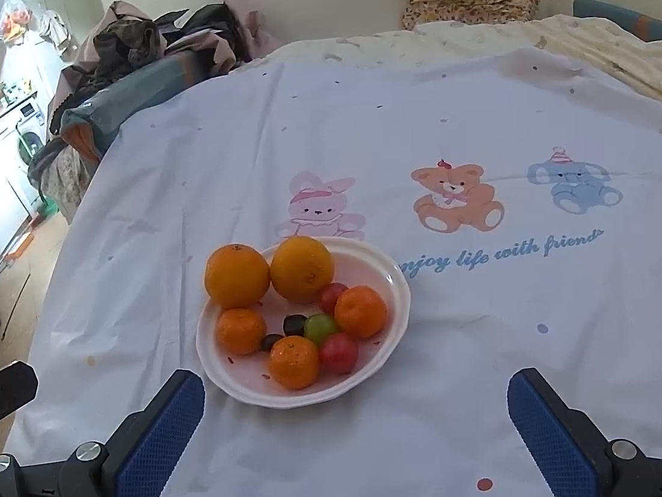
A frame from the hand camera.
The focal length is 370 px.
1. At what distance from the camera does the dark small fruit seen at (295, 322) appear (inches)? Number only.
12.9
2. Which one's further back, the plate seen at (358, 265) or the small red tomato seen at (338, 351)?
plate
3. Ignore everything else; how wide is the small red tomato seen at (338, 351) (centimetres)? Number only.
3.0
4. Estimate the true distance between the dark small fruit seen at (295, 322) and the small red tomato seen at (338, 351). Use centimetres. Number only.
6.3
